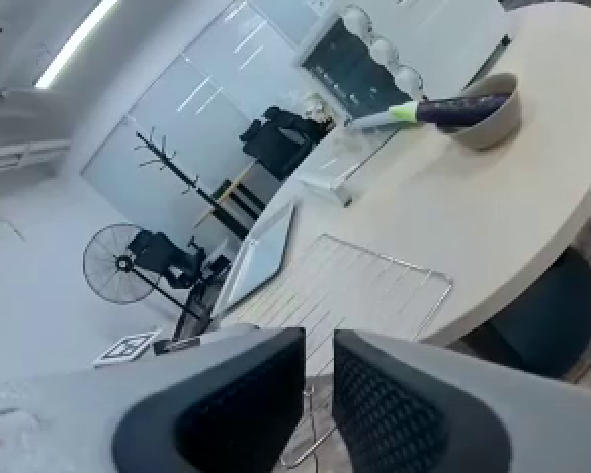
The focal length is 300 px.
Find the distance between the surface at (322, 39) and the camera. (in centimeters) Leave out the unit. 53.4
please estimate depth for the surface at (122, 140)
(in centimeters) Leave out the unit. 371.5
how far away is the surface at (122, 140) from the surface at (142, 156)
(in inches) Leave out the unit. 14.3
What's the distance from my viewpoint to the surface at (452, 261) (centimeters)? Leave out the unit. 26.4
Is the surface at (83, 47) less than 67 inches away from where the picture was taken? no
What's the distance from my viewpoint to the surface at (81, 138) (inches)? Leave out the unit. 143.4
